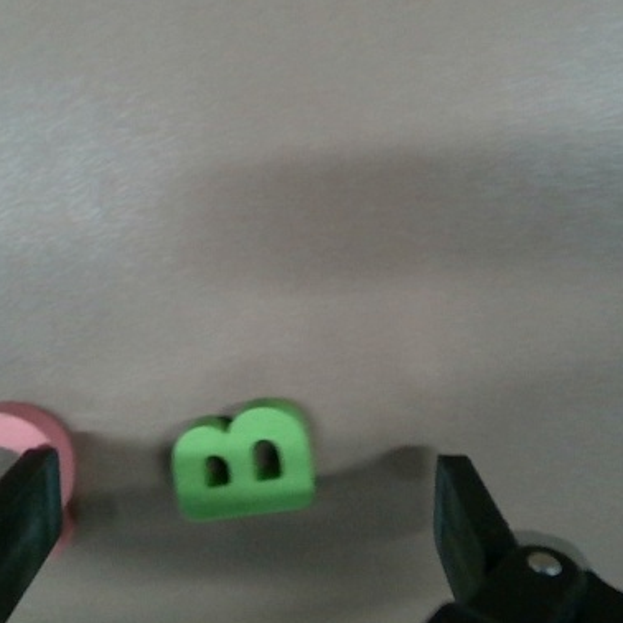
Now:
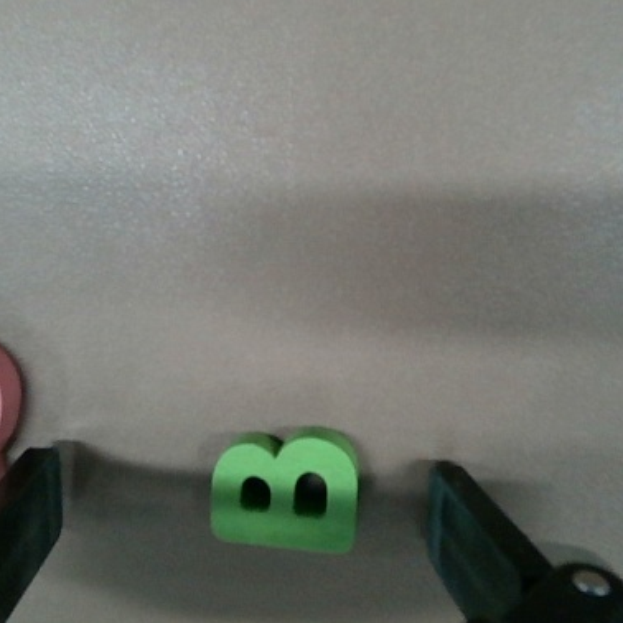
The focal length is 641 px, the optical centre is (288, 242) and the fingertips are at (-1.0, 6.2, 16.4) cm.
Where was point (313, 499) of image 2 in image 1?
[269, 463]
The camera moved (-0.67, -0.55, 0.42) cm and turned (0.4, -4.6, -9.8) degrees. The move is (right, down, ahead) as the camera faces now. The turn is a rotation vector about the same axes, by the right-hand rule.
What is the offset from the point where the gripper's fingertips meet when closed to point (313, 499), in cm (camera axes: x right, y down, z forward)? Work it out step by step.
In image 1: (269, 463)
Lens distortion: small
Without the rotation = (269, 463) rotated by (-0.4, 4.6, 9.8) degrees = (282, 466)
Disparity in y = 466 - 499 = -33 px
Pixels from centre = 466 - 242 = 224 px
Depth = (focal length * move down - pixels from centre * move ahead) / disparity = (641 * (-0.55) - 224 * 0.42) / (-33) = (-352.55 - 94.08) / (-33) = -446.63 / (-33) = 13.5 cm
Right of the camera = (x - centre x) * depth / focal length = (313 - 288) * 13.5 / 641 = 0.5 cm
Down from the camera = (y - centre y) * depth / focal length = (499 - 242) * 13.5 / 641 = 5.4 cm
From the fingertips = (right, down, depth) - fingertips = (0.5, 5.4, 13.5) - (-1.0, 6.2, 16.4) = (1.5, -0.8, -2.9) cm
If I closed now, would that point be between the fingertips? maybe
